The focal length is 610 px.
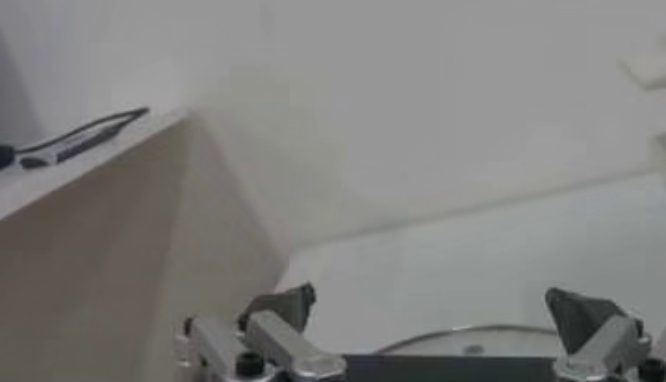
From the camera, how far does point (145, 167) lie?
0.796m

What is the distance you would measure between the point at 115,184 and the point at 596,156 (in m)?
0.591

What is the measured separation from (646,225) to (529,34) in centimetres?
23.4

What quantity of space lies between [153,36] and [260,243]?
282 millimetres

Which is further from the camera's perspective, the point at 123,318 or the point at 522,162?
the point at 123,318

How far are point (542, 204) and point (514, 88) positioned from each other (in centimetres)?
13.4

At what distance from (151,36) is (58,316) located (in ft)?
1.393

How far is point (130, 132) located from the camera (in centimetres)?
63.2

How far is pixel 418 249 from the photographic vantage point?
0.662 meters

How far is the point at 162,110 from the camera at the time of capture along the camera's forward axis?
0.747 meters

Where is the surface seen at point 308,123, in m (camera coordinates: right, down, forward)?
(-0.027, -0.080, 0.725)

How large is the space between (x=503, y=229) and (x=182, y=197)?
0.403 m

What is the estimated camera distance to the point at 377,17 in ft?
2.181

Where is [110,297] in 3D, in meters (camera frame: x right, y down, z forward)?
(-0.296, 0.142, 0.876)

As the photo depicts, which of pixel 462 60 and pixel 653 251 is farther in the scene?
pixel 462 60

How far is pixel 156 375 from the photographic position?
905mm

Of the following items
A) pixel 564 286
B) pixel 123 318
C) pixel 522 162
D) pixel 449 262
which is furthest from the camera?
pixel 123 318

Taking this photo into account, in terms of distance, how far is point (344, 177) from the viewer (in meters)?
0.738

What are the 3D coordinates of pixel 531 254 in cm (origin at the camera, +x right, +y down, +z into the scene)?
(19.0, 6.1, 56.9)

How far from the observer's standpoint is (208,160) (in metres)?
0.773

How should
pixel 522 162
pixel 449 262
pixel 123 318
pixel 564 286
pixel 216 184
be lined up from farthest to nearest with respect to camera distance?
pixel 123 318
pixel 216 184
pixel 522 162
pixel 449 262
pixel 564 286

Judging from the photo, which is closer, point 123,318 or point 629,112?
point 629,112

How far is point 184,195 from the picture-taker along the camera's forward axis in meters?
0.797
